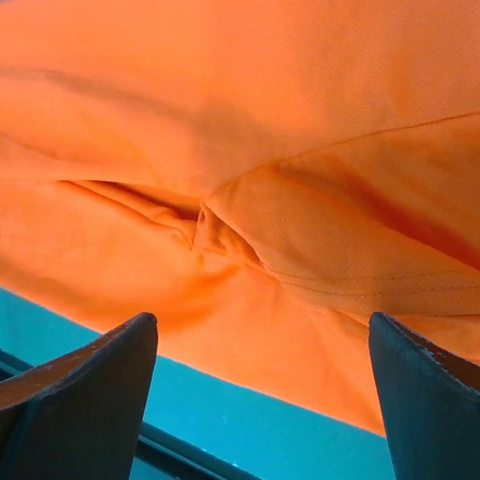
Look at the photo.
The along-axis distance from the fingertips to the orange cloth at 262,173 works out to 7.4 cm.
